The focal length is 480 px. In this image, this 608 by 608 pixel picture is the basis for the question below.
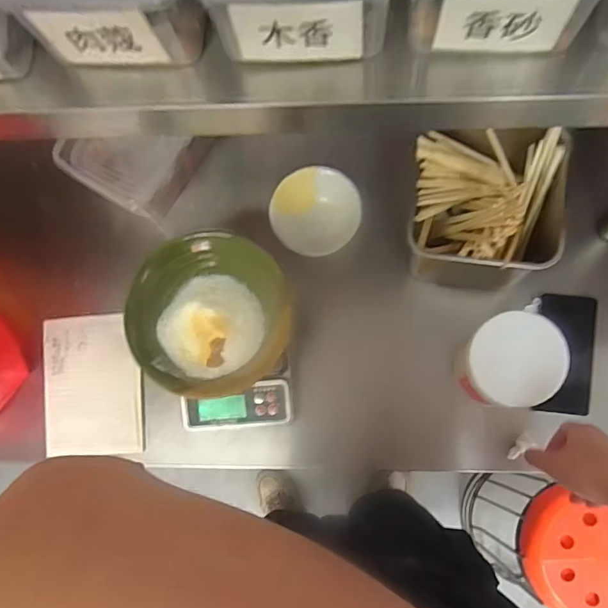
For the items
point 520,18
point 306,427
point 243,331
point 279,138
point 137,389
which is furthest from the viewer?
point 306,427

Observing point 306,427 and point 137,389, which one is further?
point 306,427

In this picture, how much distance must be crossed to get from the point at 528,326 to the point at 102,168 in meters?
0.633

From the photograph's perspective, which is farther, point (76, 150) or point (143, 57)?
point (76, 150)

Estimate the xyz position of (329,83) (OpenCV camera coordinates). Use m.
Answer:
(0.025, -0.188, 0.466)

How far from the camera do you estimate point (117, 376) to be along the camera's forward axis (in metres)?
0.724

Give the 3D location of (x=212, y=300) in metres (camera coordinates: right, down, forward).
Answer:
(-0.114, 0.004, 0.628)

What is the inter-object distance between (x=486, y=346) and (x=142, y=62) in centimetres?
43.3

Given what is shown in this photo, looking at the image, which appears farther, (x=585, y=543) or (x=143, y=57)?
(x=585, y=543)

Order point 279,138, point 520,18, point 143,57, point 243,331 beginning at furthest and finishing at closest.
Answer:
1. point 279,138
2. point 243,331
3. point 143,57
4. point 520,18

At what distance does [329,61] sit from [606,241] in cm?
49.0

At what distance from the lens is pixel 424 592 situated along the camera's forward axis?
573mm

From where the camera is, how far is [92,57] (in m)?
0.464

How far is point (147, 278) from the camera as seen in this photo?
2.070ft

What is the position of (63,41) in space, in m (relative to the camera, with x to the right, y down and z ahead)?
(-0.192, -0.204, 0.449)

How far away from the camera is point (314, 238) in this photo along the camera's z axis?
694 millimetres

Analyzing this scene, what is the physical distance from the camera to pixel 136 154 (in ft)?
2.366

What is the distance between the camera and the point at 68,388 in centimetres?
72.6

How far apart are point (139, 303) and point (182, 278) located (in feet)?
0.208

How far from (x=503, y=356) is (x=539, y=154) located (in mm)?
255

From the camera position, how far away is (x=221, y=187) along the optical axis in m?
0.795

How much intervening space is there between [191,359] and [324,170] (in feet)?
1.034

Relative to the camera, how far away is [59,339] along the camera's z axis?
740 millimetres
